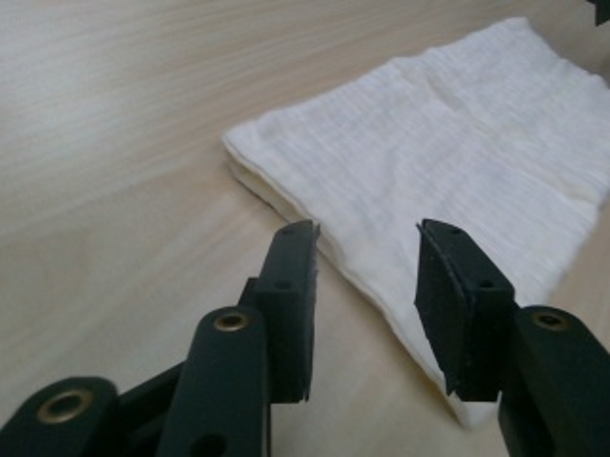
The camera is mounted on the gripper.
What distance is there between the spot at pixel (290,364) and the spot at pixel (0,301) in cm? Approx. 11.0 cm
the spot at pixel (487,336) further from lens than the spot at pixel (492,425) No
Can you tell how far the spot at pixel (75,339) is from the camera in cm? Approx. 13.2 cm
